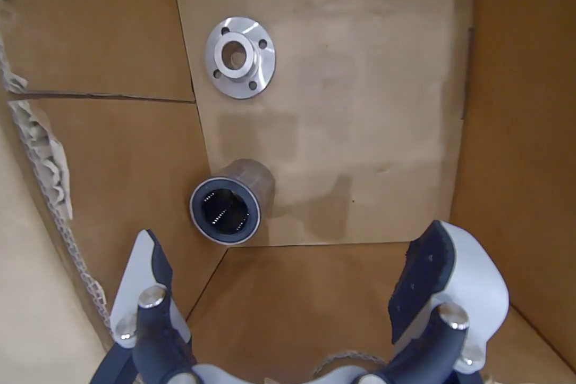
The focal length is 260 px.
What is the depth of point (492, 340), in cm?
13.5
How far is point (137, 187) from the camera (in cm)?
14.1
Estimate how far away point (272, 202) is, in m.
0.240
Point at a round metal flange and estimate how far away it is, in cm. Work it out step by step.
Position in the image: (238, 51)
Edges: (205, 57), (275, 57)
Span in pixels = 275 − 205 = 70 px
Actual span ≈ 5.4 cm
Depth = focal length × actual span ÷ span in pixels = 260 × 5.4 ÷ 70 = 20.1 cm
